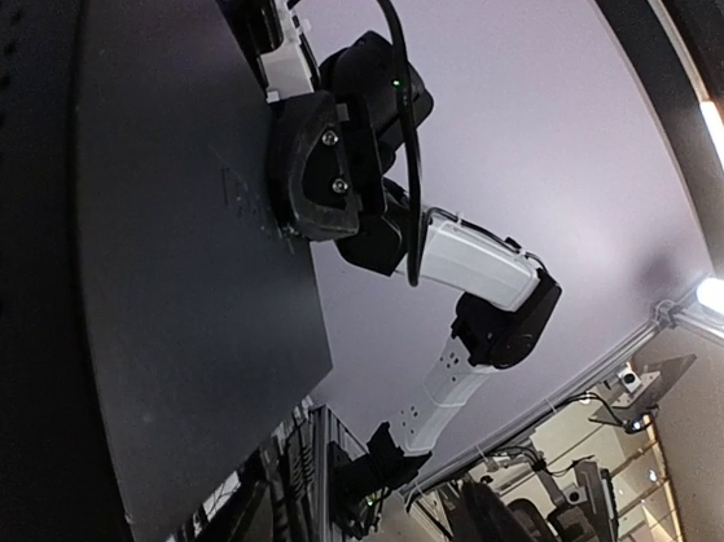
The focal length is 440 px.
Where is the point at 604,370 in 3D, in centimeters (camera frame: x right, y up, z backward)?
(53.2, -21.7, -85.4)

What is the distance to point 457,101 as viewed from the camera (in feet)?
2.473

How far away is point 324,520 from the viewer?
51.4cm

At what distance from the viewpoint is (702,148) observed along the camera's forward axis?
1863mm

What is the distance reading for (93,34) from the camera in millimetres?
37

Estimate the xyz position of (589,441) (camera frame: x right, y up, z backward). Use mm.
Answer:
(2150, -1603, -3573)

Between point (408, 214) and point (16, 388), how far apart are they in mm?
314

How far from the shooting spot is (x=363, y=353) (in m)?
0.835

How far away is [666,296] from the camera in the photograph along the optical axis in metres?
0.853

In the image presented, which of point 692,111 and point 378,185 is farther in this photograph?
point 692,111

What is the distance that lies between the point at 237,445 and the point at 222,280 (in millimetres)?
27

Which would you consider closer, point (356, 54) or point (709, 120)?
point (356, 54)

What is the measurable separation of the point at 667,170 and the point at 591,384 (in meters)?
0.511

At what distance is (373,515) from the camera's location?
0.644 meters

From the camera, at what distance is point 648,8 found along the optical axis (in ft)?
5.422

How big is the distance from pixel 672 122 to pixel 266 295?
2.716 metres

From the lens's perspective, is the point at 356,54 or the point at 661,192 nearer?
the point at 356,54

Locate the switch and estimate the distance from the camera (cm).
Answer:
[121,271], 4.0 cm
